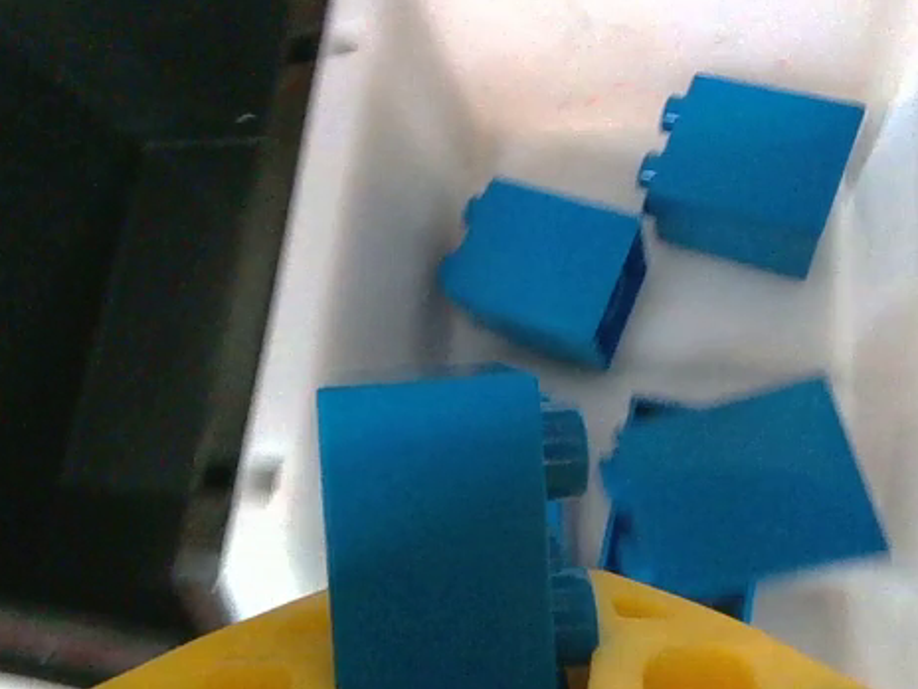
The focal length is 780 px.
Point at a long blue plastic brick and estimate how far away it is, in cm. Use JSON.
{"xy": [434, 466], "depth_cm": 6.8}
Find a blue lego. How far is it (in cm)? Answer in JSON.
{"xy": [742, 185], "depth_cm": 17.3}
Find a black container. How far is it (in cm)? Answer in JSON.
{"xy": [38, 359], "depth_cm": 23.1}
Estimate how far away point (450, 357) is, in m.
0.209
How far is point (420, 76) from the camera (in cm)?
18.0
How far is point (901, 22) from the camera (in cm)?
14.3
